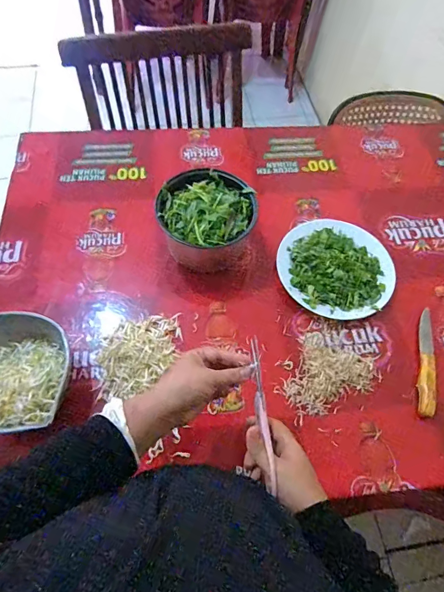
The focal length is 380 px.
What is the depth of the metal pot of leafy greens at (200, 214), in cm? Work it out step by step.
Opposite edges: (206, 168), (206, 272)
Actual span across the view ≈ 19.4 cm
Span in the image = 272 − 168 = 104 px
Depth = focal length × actual span / span in the image = 380 × 19.4 / 104 = 70.9 cm
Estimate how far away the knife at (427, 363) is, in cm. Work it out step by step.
Opposite edges: (427, 308), (426, 418)
Actual span across the view ≈ 18.8 cm
Span in the image = √((427 − 426)² + (418 − 308)²) = 110 px
Depth = focal length × actual span / span in the image = 380 × 18.8 / 110 = 64.9 cm
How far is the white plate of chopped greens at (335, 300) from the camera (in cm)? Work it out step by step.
Opposite edges: (276, 270), (395, 270)
Actual span across the view ≈ 22.5 cm
Span in the image = 395 − 276 = 119 px
Depth = focal length × actual span / span in the image = 380 × 22.5 / 119 = 71.8 cm
